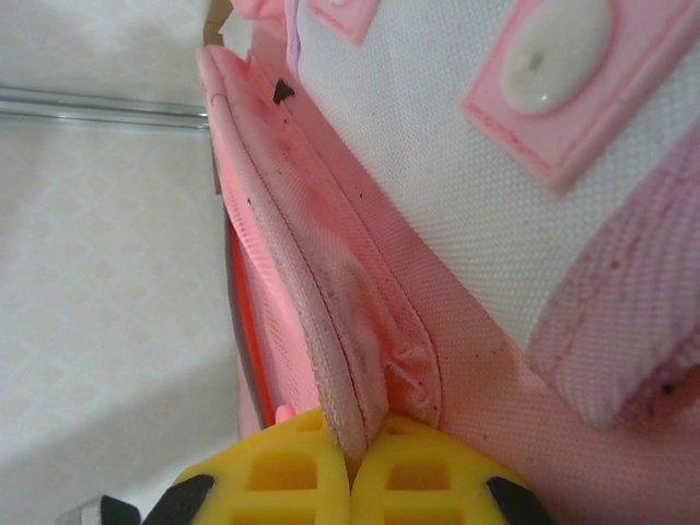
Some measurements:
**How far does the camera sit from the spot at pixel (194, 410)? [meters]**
About 0.640 m from the camera.

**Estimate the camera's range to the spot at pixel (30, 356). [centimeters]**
55.8 cm.

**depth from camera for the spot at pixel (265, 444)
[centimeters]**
The depth is 7.3 cm.

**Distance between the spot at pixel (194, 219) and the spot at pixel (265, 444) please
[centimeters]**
About 67.4 cm, straight-line.

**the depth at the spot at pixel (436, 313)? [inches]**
The depth is 3.3 in.

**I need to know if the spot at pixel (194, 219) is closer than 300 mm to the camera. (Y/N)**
N

